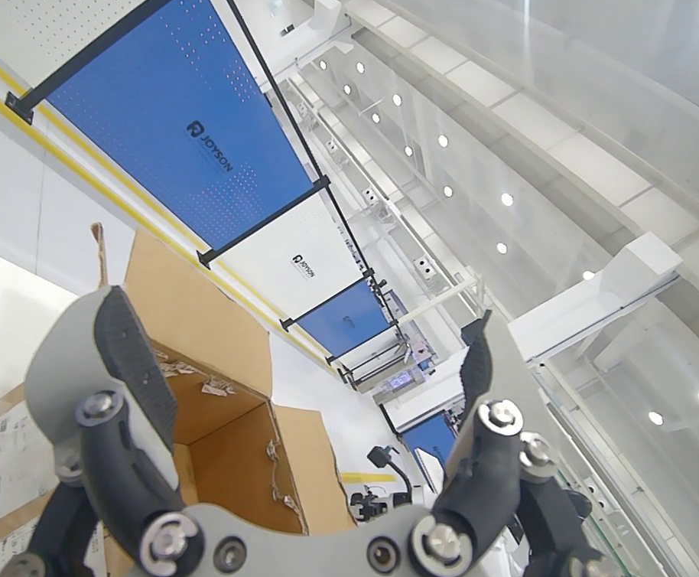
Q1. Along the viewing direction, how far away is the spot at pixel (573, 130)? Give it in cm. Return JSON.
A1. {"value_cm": 506.7}

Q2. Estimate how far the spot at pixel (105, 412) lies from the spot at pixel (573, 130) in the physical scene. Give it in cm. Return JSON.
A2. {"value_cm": 618.8}

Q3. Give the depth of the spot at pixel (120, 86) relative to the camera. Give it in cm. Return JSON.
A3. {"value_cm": 171.1}

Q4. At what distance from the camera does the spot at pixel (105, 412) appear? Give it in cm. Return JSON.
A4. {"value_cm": 7.1}

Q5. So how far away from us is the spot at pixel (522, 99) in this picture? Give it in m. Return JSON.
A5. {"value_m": 5.423}

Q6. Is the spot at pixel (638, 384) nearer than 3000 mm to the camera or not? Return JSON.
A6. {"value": false}

